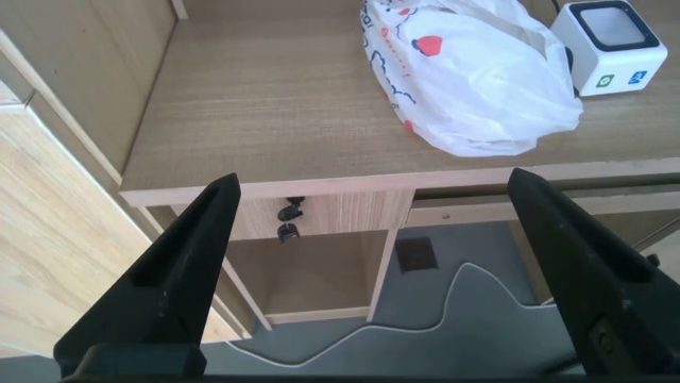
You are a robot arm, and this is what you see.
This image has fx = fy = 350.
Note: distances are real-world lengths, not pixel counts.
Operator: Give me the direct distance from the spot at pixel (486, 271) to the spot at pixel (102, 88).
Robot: Around 107.0 cm, point to point.
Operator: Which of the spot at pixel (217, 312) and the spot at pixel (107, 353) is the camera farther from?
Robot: It's the spot at pixel (217, 312).
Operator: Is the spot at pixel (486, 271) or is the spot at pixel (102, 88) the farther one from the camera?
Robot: The spot at pixel (486, 271) is more distant.
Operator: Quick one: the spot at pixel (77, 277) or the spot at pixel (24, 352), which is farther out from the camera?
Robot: The spot at pixel (24, 352) is more distant.
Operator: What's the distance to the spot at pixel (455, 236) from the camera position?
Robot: Somewhere near 116.2 cm.
